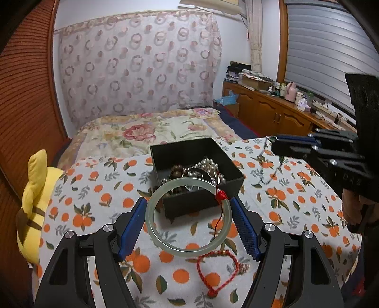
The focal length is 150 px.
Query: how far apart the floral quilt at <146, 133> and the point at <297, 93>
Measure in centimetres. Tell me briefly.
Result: They're about 164cm apart.
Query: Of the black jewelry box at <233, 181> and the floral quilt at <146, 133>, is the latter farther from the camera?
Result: yes
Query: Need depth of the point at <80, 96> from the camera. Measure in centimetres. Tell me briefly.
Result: That's 142cm.
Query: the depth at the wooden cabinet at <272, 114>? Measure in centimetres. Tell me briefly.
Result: The camera is 134cm from the wooden cabinet at <272, 114>.
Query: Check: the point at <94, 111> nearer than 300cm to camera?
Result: yes
